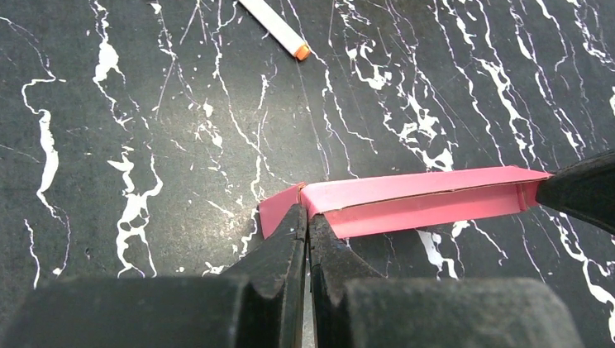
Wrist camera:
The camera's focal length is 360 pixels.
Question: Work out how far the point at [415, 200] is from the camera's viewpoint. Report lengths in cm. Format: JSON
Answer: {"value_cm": 16.0}

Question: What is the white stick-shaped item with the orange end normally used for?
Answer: Writing or drawing

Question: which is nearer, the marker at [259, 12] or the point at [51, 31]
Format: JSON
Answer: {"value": "point at [51, 31]"}

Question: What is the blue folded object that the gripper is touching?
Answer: The folded object at the gripper is pink, not blue, and looks like card or thin plastic.

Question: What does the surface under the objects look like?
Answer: Dark marble pattern with white veins

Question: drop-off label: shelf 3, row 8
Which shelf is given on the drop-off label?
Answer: Shelf 3

